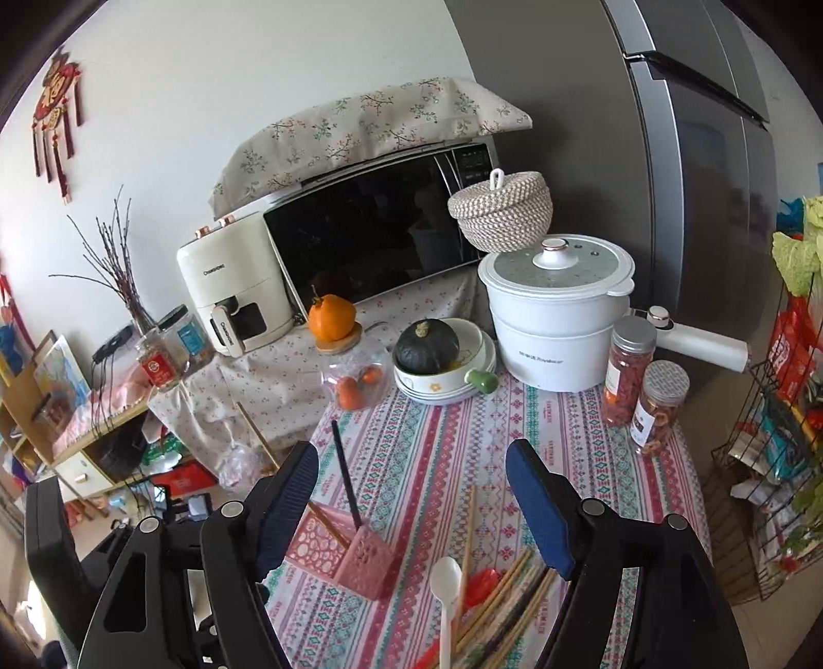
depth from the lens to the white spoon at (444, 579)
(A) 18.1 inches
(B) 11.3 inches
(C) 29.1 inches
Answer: (B) 11.3 inches
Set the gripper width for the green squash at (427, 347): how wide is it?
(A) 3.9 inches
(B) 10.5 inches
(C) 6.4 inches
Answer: (A) 3.9 inches
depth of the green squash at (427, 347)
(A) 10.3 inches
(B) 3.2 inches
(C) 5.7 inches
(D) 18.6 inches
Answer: (D) 18.6 inches
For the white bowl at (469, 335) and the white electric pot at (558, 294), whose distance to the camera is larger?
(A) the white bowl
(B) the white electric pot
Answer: (A) the white bowl
